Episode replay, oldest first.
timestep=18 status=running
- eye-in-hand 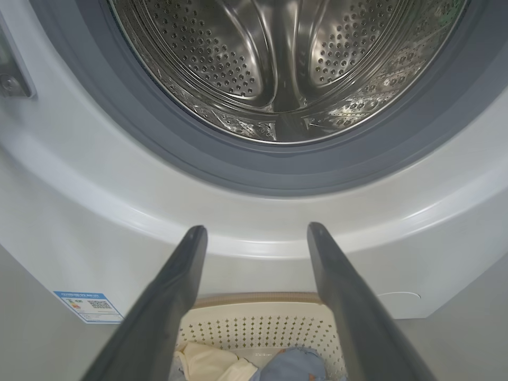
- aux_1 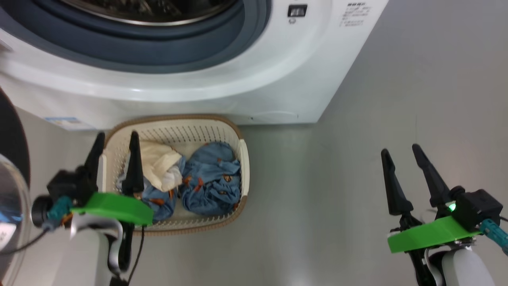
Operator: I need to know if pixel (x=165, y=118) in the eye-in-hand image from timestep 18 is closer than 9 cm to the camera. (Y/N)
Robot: N.
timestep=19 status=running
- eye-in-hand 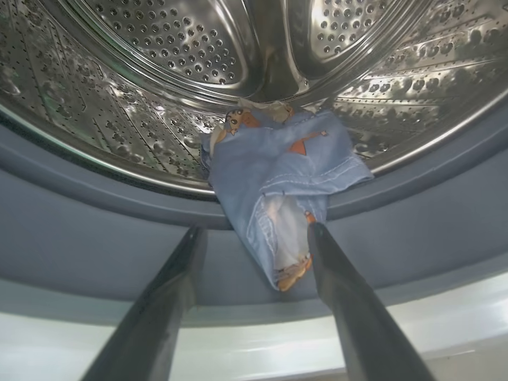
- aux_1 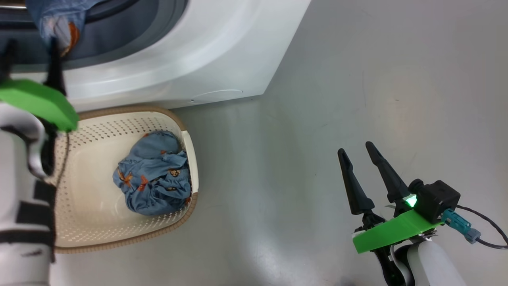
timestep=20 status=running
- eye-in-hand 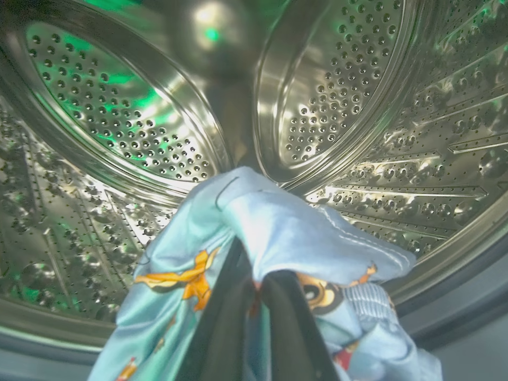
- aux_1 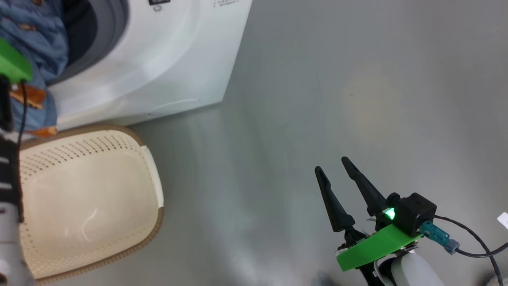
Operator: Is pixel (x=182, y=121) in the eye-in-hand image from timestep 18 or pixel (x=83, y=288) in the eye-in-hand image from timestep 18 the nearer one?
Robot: Pixel (x=182, y=121) in the eye-in-hand image from timestep 18.
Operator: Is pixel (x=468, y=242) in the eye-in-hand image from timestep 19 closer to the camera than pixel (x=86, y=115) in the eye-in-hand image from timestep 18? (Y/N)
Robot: Y.
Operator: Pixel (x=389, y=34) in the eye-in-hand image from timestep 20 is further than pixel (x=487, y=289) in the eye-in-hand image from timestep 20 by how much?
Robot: 18 cm.
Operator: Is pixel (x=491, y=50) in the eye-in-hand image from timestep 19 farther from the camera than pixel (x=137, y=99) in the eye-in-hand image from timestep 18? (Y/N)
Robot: Y.
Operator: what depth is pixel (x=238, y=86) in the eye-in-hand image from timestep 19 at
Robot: 41 cm.
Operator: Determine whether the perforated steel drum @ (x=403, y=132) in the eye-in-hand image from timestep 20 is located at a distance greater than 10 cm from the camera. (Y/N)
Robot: Y.
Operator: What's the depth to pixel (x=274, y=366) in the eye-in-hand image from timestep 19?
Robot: 18 cm.
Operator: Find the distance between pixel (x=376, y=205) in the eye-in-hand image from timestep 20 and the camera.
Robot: 33 cm.
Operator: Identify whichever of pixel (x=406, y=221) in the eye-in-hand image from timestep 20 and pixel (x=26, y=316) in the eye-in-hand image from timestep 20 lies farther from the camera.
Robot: Pixel (x=406, y=221) in the eye-in-hand image from timestep 20.
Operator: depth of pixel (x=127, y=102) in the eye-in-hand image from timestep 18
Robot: 19 cm.
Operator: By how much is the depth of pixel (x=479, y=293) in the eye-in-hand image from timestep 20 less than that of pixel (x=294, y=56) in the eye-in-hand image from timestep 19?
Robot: 26 cm.
